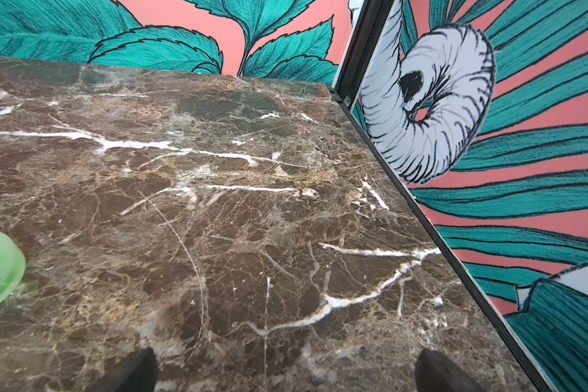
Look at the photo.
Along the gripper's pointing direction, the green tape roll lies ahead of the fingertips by seven centimetres.
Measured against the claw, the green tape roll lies left.
